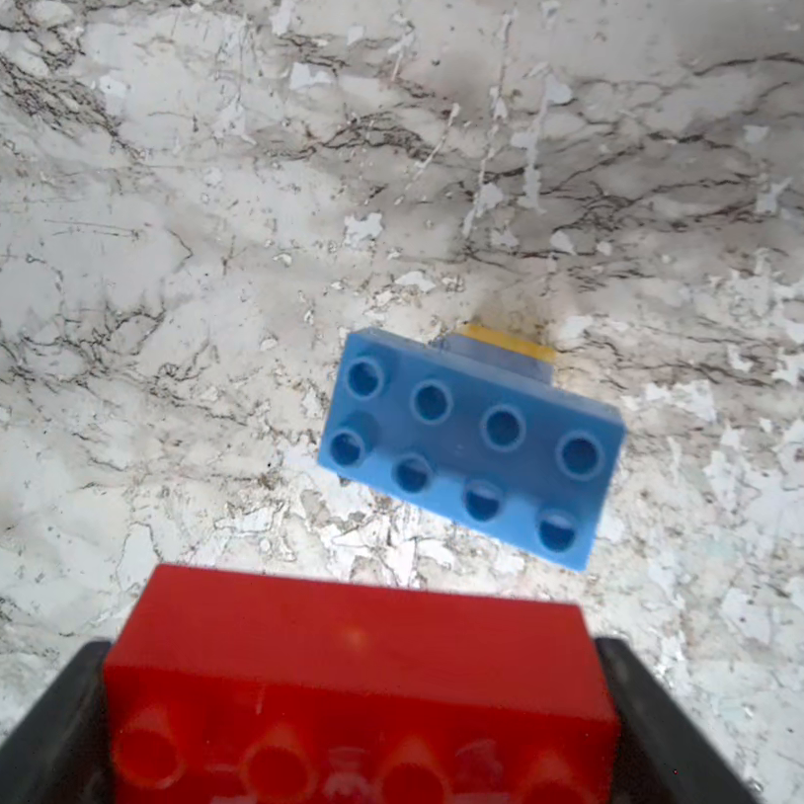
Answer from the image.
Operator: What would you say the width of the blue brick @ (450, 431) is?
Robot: 1.3 inches
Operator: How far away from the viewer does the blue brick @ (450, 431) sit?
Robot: 5.8 inches
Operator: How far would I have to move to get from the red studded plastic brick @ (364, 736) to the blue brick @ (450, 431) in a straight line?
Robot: 3.0 inches
